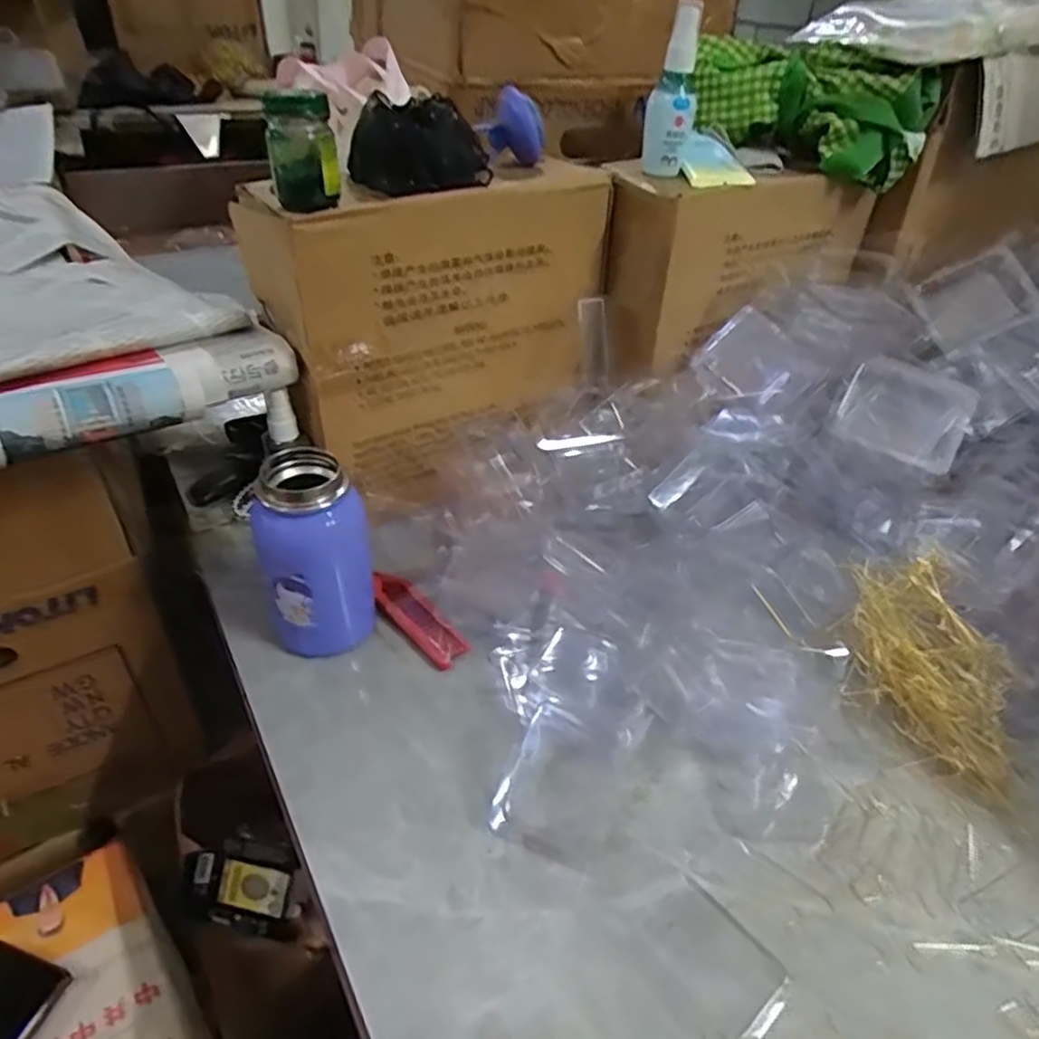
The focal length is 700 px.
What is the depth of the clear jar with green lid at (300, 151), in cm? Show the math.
Edges: (293, 89), (311, 213)
True size ≈ 8.2 cm
Size in pixels = √((311 − 293)² + (213 − 89)²) = 125 px
Depth = focal length × true size ÷ size in pixels = 700 × 8.2 ÷ 125 = 45.9 cm
